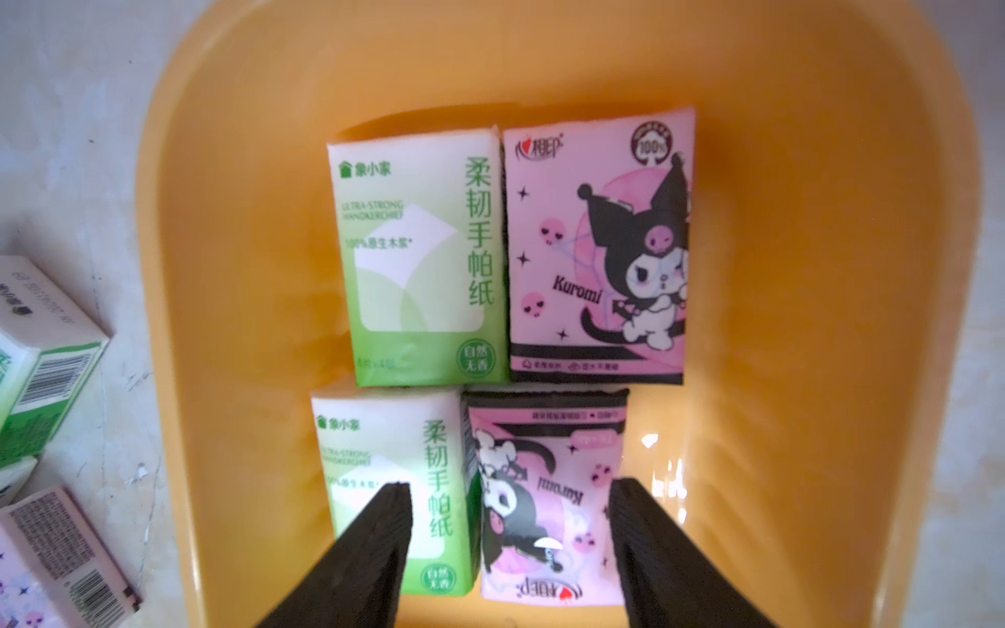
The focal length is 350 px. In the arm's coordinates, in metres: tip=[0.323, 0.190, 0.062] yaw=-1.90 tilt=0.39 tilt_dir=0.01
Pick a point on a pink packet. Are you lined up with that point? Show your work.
Pink packet: at (545, 489)
Spot straight below the gripper: (511, 477)
Error right in the image ≈ 0.011 m
Error up in the image ≈ -0.002 m
Image right, in the arm's axes = (cos(yaw), sin(yaw)) = (cos(-1.90), sin(-1.90)) = (-0.323, -0.946)
Image up, in the arm's axes = (-sin(yaw), cos(yaw)) = (0.946, -0.323)
Move = error right · image right + error up · image up = 0.011 · (-0.323, -0.946) + (-0.002) · (0.946, -0.323) = (-0.005, -0.010) m
New position = tip + move = (0.323, 0.190) + (-0.005, -0.010) = (0.318, 0.180) m
Distance to move = √((-0.005)² + (-0.010)²) = 0.011 m
Lined up (within 0.02 m)? 0.011 < 0.02, so yes
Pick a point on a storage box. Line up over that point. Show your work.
Storage box: at (174, 282)
Spot straight below the gripper: (511, 477)
Error right in the image ≈ -0.079 m
Error up in the image ≈ 0.057 m
Image right, in the arm's axes = (cos(yaw), sin(yaw)) = (cos(-1.90), sin(-1.90)) = (-0.323, -0.946)
Image up, in the arm's axes = (-sin(yaw), cos(yaw)) = (0.946, -0.323)
Move = error right · image right + error up · image up = -0.079 · (-0.323, -0.946) + 0.057 · (0.946, -0.323) = (0.079, 0.056) m
New position = tip + move = (0.323, 0.190) + (0.079, 0.056) = (0.402, 0.246) m
Distance to move = √(0.079² + 0.056²) = 0.097 m
Already lined up (within 0.02 m)? 0.097 ≥ 0.02, so no
